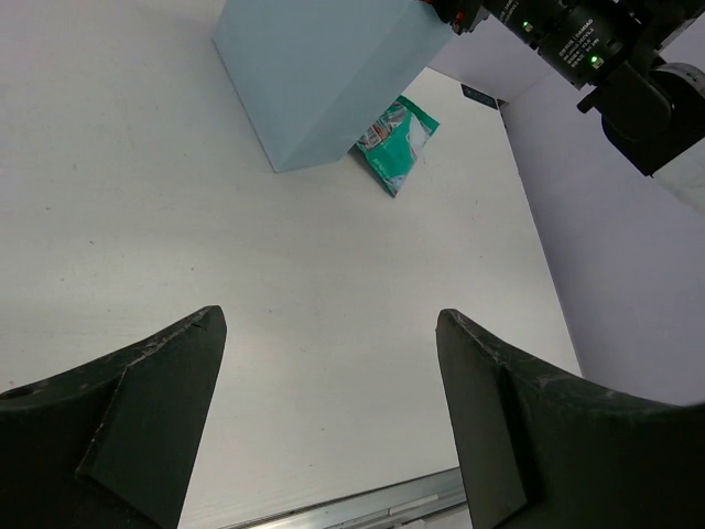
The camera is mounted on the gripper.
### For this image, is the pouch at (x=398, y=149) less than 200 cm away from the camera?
Yes

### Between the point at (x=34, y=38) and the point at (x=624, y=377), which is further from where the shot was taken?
The point at (x=624, y=377)

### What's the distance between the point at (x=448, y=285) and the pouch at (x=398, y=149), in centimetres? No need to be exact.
22 cm

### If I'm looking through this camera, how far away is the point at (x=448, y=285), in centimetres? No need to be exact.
65 cm

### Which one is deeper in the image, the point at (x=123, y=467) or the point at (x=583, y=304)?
The point at (x=583, y=304)

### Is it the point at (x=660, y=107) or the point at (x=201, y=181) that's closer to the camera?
The point at (x=660, y=107)

